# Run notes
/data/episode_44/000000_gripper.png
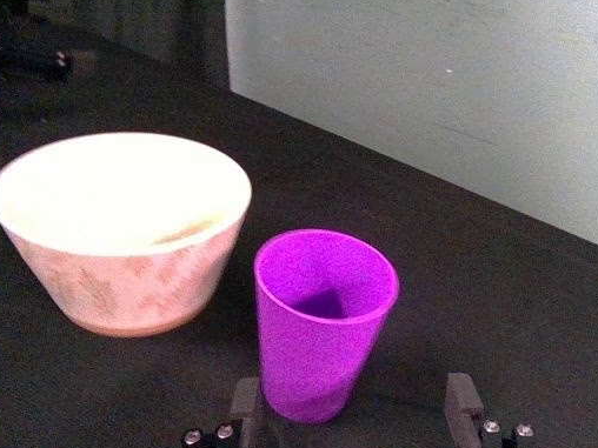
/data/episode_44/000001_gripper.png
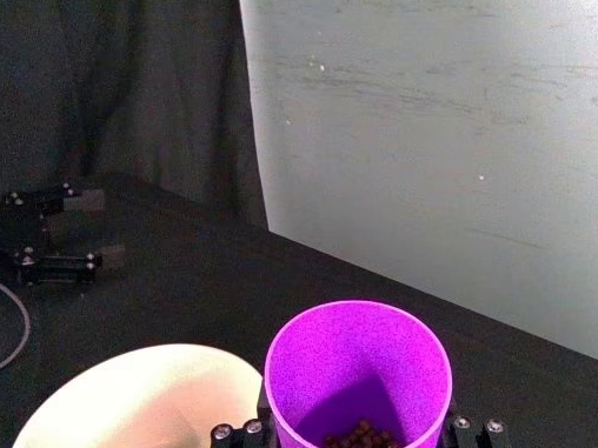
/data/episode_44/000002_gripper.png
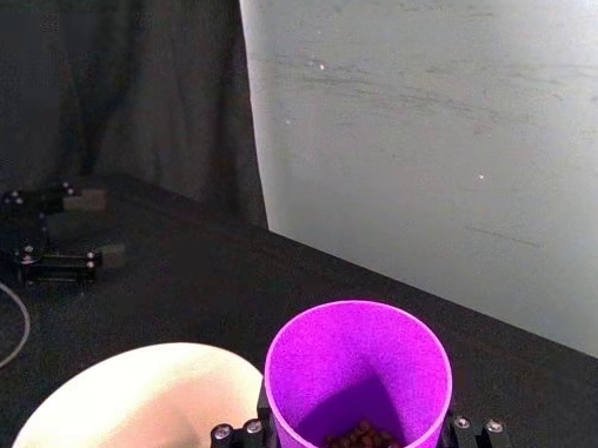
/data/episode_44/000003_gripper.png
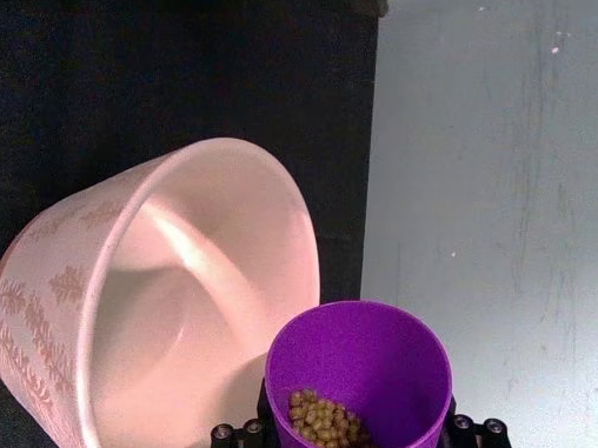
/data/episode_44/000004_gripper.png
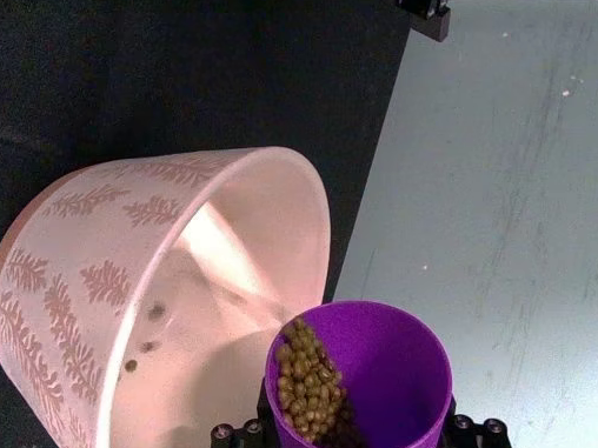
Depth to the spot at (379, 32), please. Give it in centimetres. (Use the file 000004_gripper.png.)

41.9 cm.

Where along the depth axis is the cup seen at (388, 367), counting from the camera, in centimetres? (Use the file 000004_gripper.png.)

16.2 cm.

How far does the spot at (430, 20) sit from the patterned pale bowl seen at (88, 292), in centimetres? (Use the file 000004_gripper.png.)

19.5 cm.

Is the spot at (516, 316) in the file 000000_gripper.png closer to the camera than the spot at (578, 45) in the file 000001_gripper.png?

Yes.

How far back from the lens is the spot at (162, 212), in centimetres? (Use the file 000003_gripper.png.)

21.9 cm.

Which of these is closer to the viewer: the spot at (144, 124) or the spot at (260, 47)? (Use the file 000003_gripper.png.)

The spot at (144, 124).

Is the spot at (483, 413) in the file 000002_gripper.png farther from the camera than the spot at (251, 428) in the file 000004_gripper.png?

Yes.

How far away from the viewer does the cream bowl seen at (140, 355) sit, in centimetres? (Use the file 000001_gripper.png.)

30.5 cm.

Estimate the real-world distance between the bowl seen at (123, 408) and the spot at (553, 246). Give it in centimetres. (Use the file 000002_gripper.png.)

62.3 cm.

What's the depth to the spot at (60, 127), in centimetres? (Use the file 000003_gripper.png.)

19.5 cm.

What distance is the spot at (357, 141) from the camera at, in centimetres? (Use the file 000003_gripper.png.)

46.5 cm.

